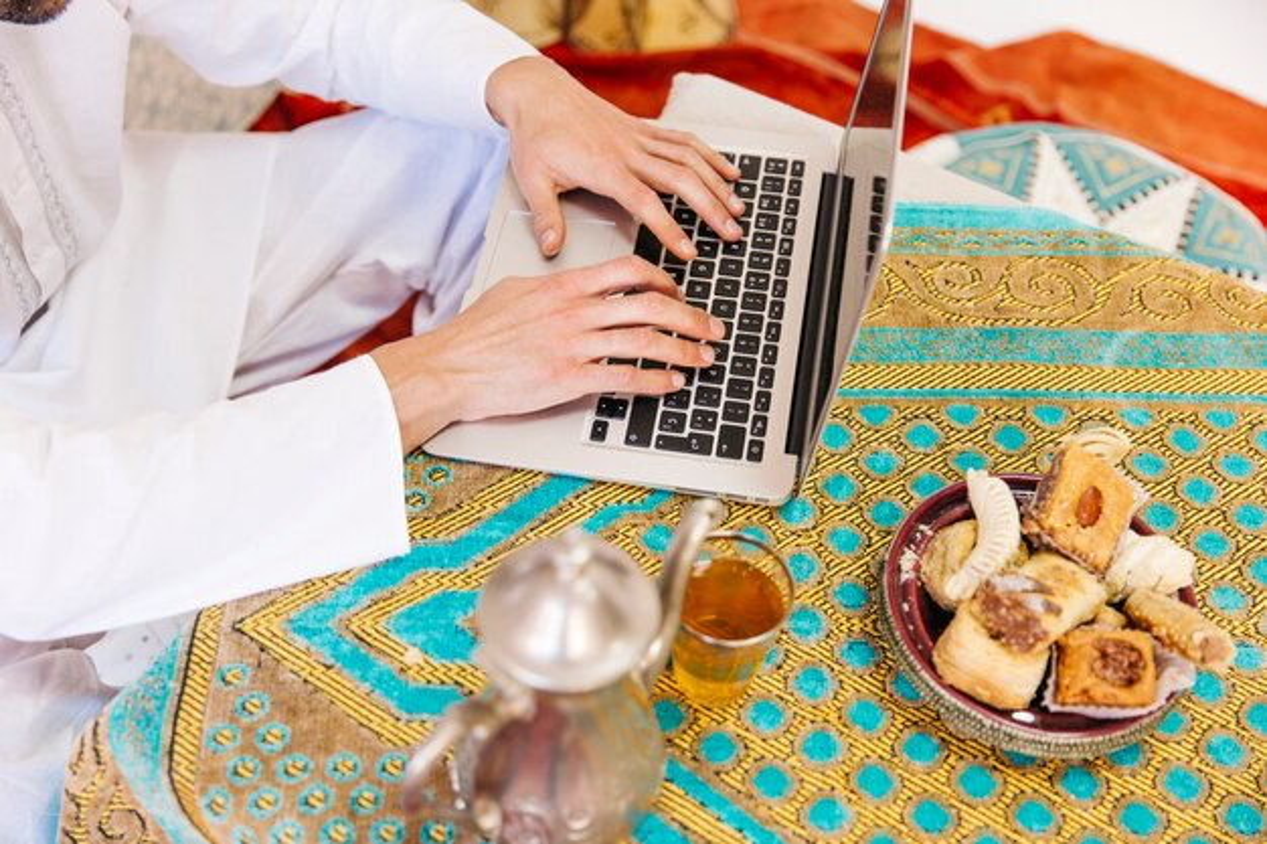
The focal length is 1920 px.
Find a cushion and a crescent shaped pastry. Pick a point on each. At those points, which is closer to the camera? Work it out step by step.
Cushion: pixel (1110, 189), depth ≈ 203.0 cm
Crescent shaped pastry: pixel (988, 535), depth ≈ 110.7 cm
Depths: 110.7 < 203.0
Closer: crescent shaped pastry
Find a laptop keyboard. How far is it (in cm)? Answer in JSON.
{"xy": [743, 312], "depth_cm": 134.2}
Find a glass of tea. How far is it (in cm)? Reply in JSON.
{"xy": [729, 616], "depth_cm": 110.9}
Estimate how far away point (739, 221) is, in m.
1.42
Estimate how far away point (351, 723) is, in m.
1.10
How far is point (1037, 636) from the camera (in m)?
1.05
